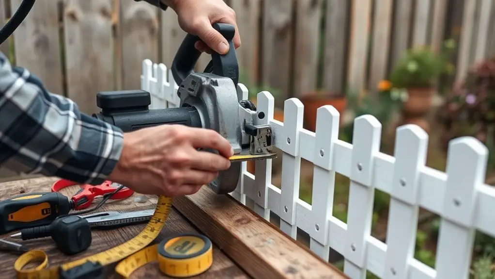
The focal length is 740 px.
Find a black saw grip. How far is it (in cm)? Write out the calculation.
Location: (217, 59)
Edge pixels: (172, 63), (235, 51)
Size in the image = √((235 − 172)² + (63 − 51)²) = 64 px
Physical size ≈ 11.6 cm
Distance = focal length × physical size ÷ size in the image = 740 × 11.6 ÷ 64 = 134.1 cm
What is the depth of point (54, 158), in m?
1.041
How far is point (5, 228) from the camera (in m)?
1.229
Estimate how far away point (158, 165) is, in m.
1.089
